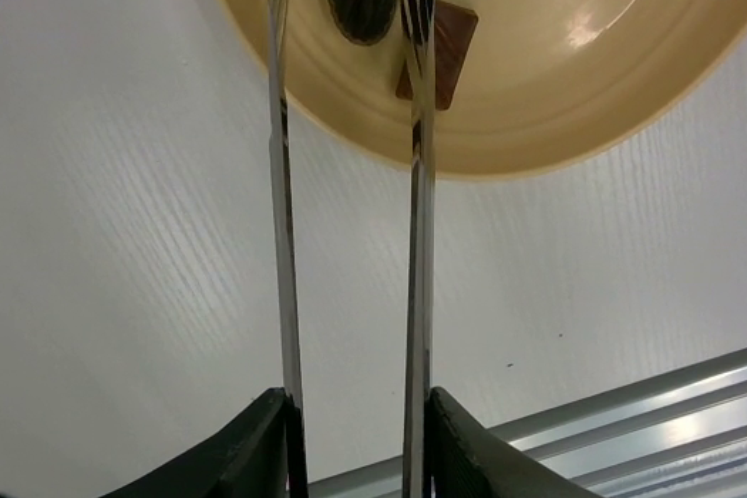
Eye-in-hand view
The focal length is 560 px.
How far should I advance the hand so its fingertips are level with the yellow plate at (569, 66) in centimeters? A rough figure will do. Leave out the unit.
13
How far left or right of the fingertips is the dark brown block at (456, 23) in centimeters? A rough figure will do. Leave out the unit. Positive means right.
4
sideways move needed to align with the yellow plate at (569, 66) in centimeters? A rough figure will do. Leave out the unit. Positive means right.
8
